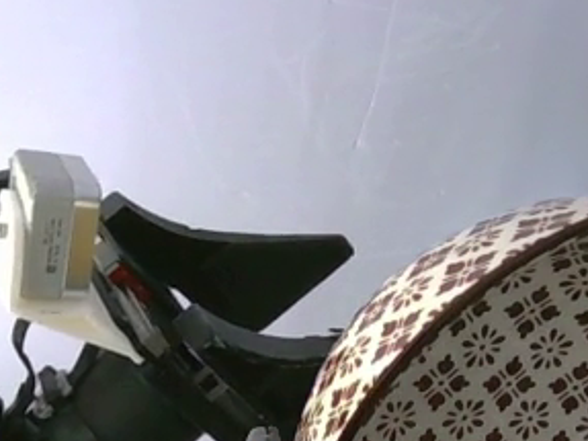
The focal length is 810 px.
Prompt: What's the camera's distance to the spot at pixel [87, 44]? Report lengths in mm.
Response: 594 mm.

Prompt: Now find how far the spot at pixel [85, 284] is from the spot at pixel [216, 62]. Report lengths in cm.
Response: 34.2 cm.

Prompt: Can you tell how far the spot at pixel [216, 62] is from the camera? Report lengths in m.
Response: 0.594 m.

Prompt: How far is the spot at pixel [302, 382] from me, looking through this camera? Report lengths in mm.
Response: 291 mm.

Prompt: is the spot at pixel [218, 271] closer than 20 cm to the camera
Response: No.

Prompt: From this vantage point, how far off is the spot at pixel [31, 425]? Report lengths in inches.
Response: 12.5 in.

